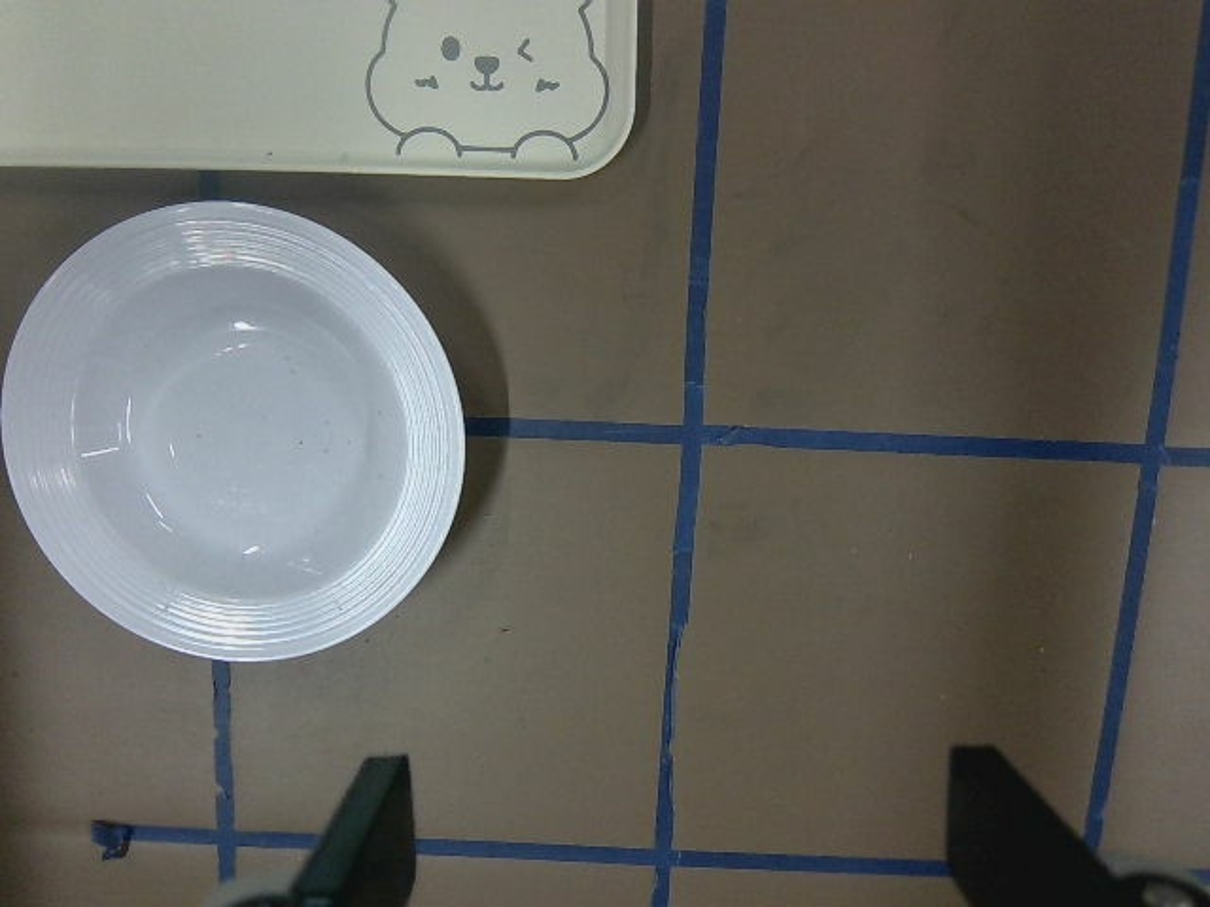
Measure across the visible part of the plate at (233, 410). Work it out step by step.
True size ≈ 22.1 cm
Opposite edges: (64, 264), (400, 599)
Size in pixels = √((400 − 64)² + (599 − 264)²) = 474 px
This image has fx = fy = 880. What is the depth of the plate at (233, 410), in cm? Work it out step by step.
Distance from the camera = focal length × true size / size in pixels = 880 × 22.1 / 474 = 41.0 cm
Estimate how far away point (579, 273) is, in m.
0.437
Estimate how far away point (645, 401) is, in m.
0.447
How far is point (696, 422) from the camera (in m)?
0.448
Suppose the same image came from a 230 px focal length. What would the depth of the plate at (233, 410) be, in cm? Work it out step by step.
Distance from the camera = focal length × true size / size in pixels = 230 × 22.1 / 474 = 10.7 cm
